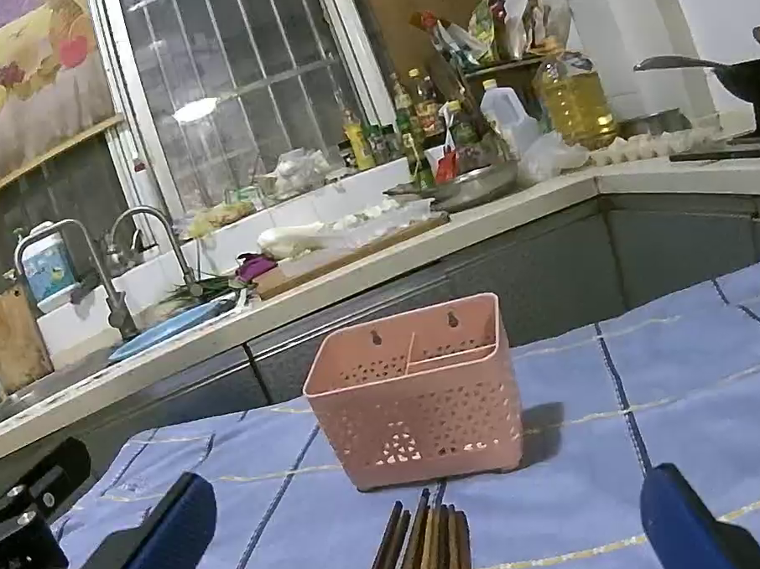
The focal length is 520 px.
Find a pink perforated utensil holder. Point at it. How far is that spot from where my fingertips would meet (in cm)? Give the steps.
Where the fingertips would meet: at (430, 473), depth ≈ 12.9 cm
Pink perforated utensil holder: at (422, 406), depth ≈ 39.3 cm
Forward = object depth − fingertip depth = 39.3 − 12.9 = 26.4 cm
Right of the fingertips ≈ -0.4 cm
Down from the fingertips ≈ 2.1 cm
Straight-line distance = √(forward² + right² + down²) = √(26.4² + (-0.4)² + 2.1²) = 26.5 cm
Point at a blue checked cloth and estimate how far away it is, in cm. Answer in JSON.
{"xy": [740, 431], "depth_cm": 33.3}
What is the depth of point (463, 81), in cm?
124.2
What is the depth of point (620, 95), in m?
1.236
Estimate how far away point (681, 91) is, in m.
1.123
